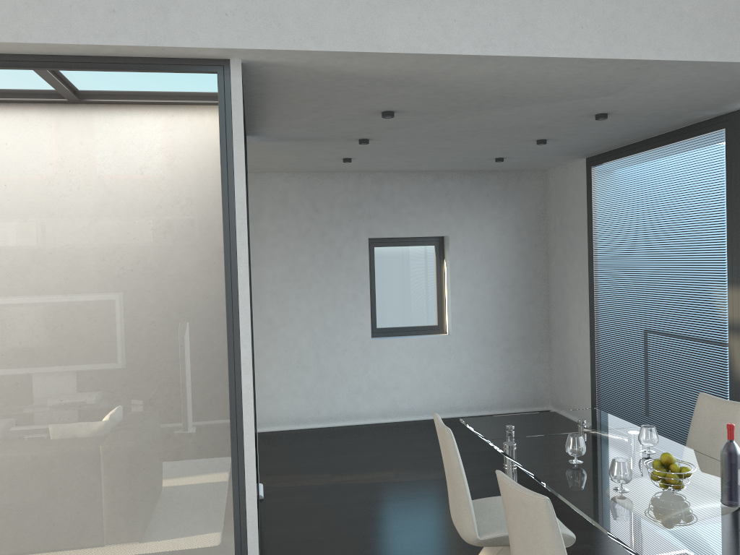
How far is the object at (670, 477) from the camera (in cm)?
273.5
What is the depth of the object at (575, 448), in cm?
315.4
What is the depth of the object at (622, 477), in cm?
276.2
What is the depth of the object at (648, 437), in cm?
327.5
